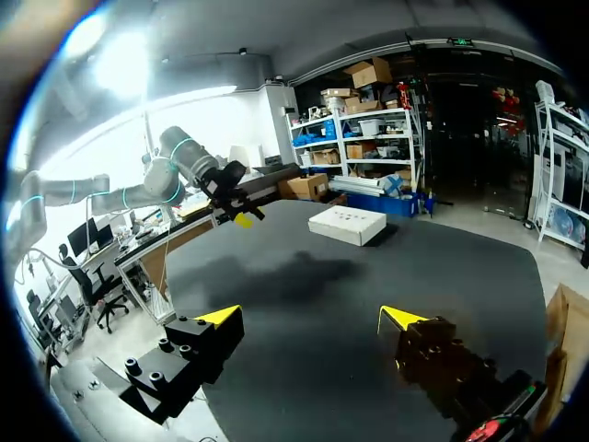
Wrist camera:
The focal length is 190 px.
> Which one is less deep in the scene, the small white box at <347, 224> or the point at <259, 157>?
small white box at <347, 224>
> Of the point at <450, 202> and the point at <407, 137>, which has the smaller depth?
point at <407, 137>
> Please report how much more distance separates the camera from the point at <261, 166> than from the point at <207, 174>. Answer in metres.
2.80
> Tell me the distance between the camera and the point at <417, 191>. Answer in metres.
2.34
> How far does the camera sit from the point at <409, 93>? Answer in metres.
1.78
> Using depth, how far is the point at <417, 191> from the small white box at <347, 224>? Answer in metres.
2.35
